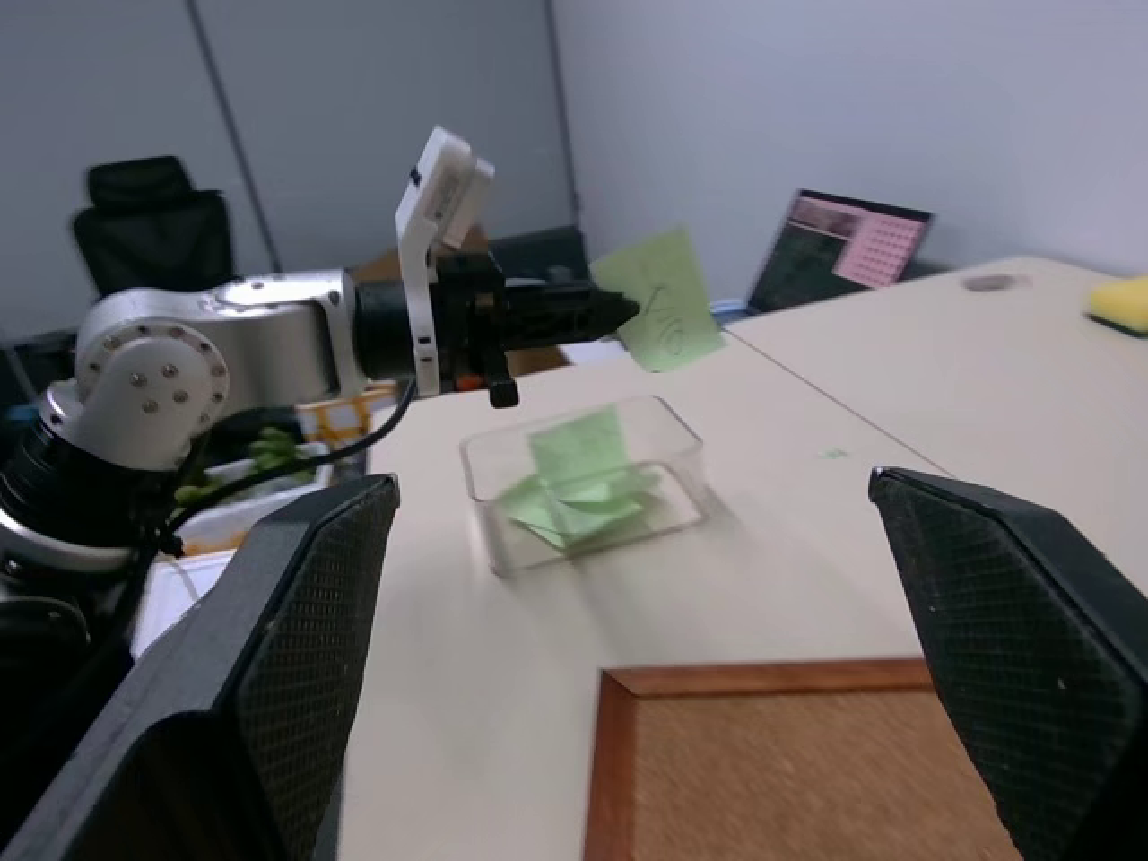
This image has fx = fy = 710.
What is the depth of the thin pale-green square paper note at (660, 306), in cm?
37.7
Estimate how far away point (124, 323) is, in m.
0.28
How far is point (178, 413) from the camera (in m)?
0.29
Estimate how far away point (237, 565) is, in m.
0.07
